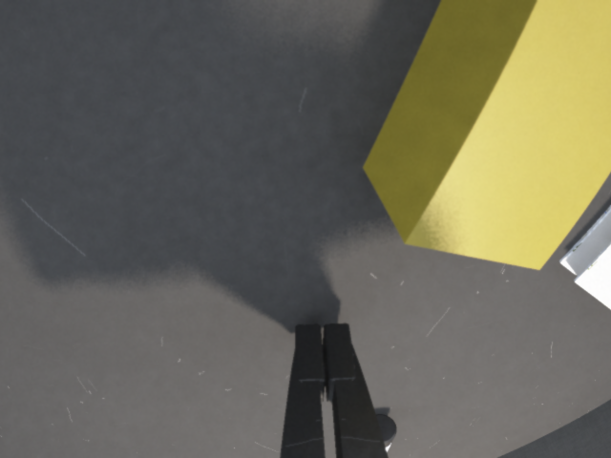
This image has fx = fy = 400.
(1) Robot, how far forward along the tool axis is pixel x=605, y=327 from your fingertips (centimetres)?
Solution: Roughly 3.4 cm
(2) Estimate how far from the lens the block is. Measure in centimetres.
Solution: Roughly 6.2 cm
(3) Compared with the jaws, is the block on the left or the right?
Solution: Right
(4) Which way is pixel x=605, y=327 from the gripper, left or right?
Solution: Right
